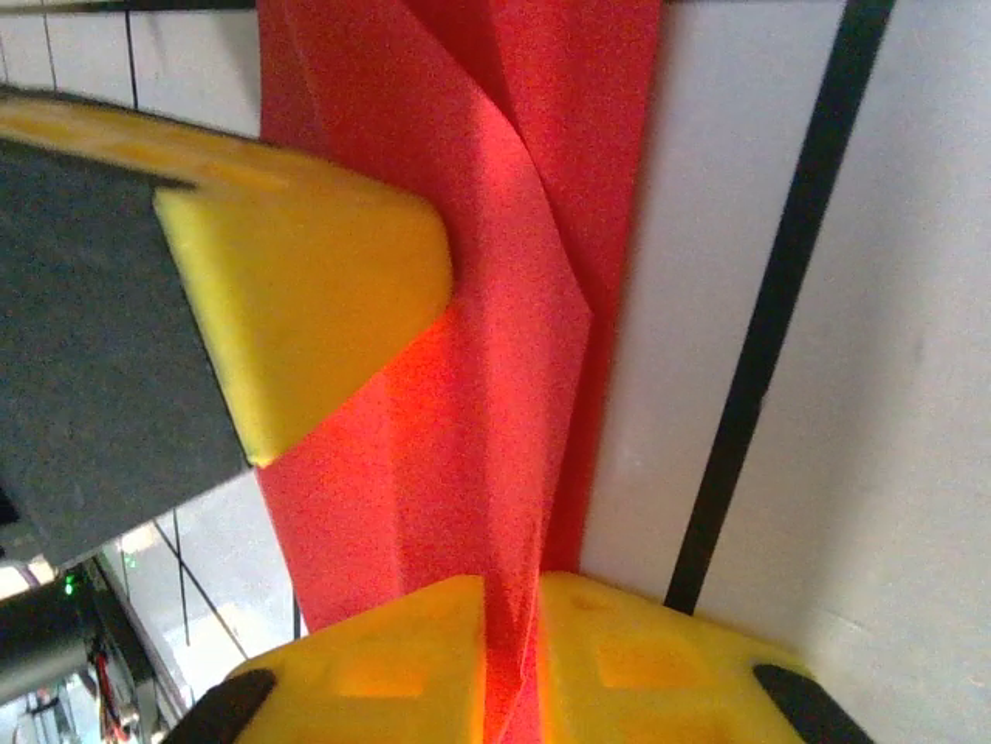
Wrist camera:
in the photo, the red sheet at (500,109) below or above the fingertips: Above.
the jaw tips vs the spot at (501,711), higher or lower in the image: Higher.
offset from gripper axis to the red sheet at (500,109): Left 0.1 centimetres / up 6.8 centimetres.
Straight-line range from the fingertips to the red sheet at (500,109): 7.1 centimetres.
